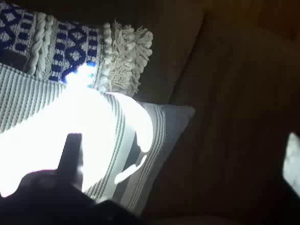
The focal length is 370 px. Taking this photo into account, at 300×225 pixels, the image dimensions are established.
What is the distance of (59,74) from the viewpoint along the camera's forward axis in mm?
718

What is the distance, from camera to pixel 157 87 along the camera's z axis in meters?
0.95

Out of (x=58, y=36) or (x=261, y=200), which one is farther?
(x=261, y=200)

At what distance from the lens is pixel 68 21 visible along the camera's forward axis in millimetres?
752

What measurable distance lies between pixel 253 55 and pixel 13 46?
623 millimetres

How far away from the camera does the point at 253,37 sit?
1.01 metres

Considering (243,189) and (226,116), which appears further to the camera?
(243,189)

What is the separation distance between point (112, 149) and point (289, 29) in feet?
3.95

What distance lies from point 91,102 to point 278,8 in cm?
116.4

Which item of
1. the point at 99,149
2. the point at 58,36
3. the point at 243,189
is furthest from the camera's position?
the point at 243,189

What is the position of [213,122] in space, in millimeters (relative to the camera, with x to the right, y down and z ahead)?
(170, 28, 1044)

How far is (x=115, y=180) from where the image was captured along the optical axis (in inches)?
26.98

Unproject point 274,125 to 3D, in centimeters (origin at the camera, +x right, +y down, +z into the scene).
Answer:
(35.0, 3.8, 110.7)

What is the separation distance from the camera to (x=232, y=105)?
1043mm

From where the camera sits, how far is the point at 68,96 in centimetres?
62.8

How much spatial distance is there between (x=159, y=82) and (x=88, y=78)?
9.99 inches

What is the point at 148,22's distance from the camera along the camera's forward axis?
2.867ft
